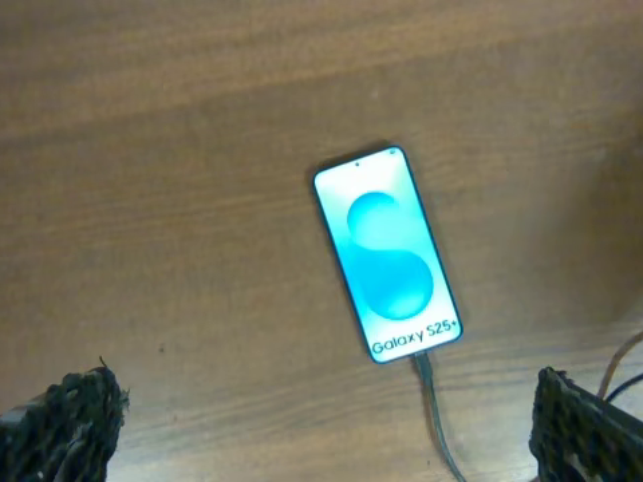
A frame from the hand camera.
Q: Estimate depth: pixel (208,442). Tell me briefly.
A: Around 35.5 cm.
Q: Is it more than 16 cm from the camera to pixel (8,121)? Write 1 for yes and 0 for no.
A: 1
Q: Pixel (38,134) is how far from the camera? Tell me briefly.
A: That's 35.7 cm.
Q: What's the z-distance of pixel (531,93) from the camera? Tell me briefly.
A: About 34.0 cm from the camera.
